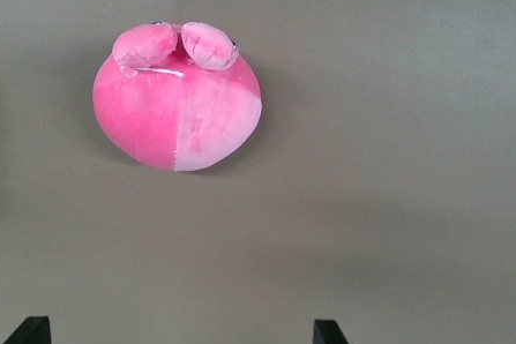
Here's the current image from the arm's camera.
1. Which way should the camera pan to bring the toy to the centre of the view, left or right?
Options: left | right
left
2. If a marble started at the toy and rolled straight toward the right edge of the photo, would it cross the photo's centre line?
Options: yes | no
yes
